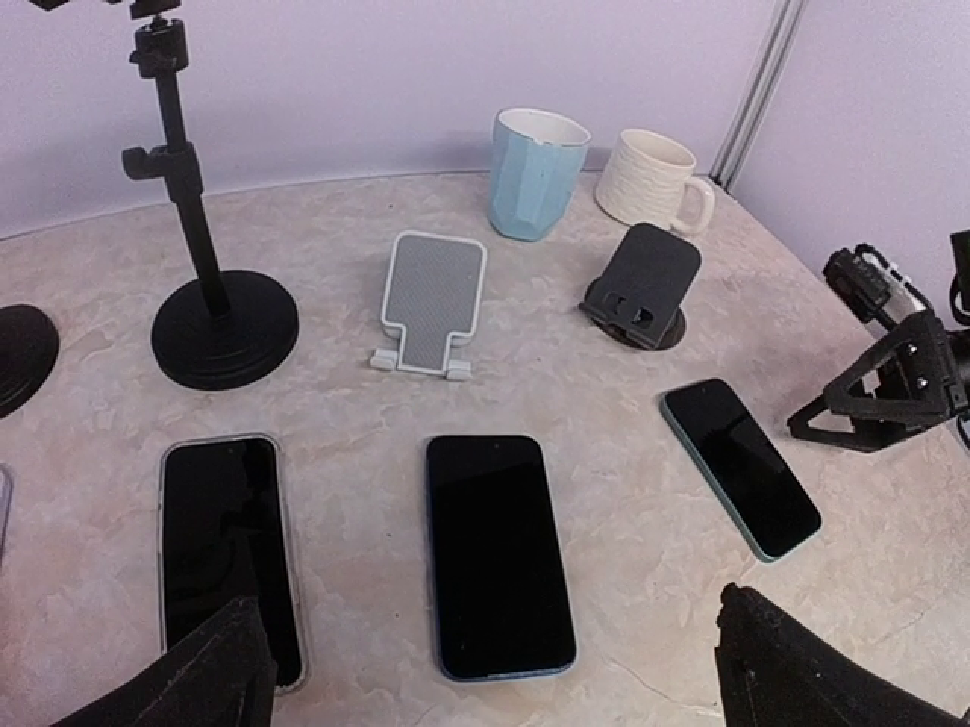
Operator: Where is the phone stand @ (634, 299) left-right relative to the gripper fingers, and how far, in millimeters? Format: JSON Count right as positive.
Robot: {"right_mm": 119}
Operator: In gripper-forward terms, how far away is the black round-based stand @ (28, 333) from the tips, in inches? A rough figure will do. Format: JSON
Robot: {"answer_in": 9}
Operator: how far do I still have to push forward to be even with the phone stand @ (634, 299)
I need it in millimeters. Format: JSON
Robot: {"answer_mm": 336}
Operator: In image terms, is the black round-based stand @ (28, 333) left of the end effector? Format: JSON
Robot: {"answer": true}
